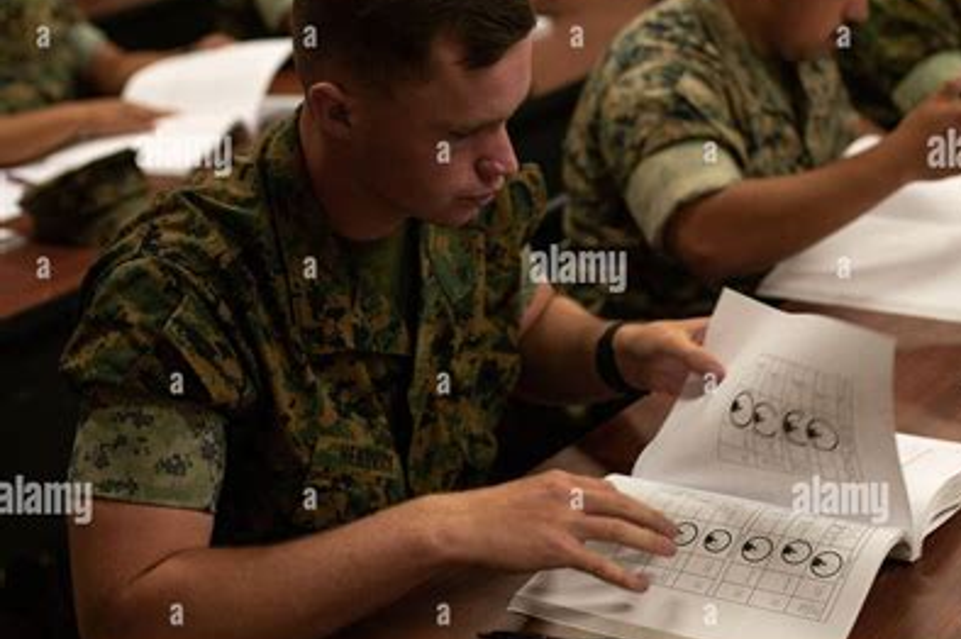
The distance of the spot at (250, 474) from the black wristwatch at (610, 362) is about 0.4m.
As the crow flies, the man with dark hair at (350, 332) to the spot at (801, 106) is 1.0m.
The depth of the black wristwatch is 2.5m.
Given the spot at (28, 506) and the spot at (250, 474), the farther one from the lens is the spot at (28, 506).
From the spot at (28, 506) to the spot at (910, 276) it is 1.1m.
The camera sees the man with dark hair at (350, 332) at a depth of 2.2m.
